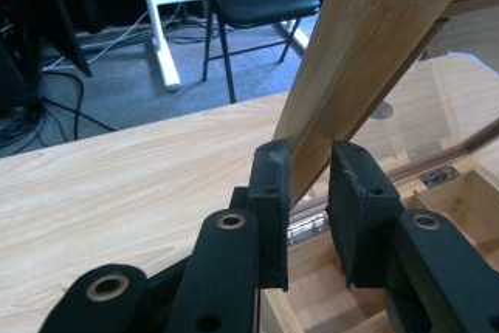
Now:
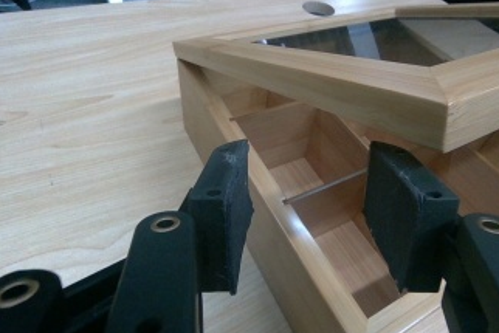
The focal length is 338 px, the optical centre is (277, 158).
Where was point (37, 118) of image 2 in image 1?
hidden
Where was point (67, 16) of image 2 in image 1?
[127, 140]
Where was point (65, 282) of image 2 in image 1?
out of view
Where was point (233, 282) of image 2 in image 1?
on the gripper
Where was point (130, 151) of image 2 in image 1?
hidden
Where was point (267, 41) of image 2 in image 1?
hidden
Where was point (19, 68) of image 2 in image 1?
[84, 215]
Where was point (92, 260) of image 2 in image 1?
out of view
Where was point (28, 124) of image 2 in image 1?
hidden
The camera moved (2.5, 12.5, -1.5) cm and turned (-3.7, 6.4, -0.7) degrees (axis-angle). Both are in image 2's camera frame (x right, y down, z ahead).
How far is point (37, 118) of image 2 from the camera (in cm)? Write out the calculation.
Same point in image 1: hidden, so can't triangulate
Depth: about 29.8 cm
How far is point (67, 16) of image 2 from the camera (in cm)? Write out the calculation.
Same point in image 1: (127, 140)
Lens distortion: small
Corrected for the turn = (127, 140) rotated by (3.7, -6.4, 0.7) degrees = (79, 114)
Shift in y = 114 - 16 = 98 px
Pixels from centre = 114 - 158 = -44 px
Depth = (focal length * move down - pixels from centre * move ahead) / shift = (338 * 12.5 - (-44) * (-1.5)) / 98 = (4225 - 66) / 98 = 4159 / 98 = 42.4 cm
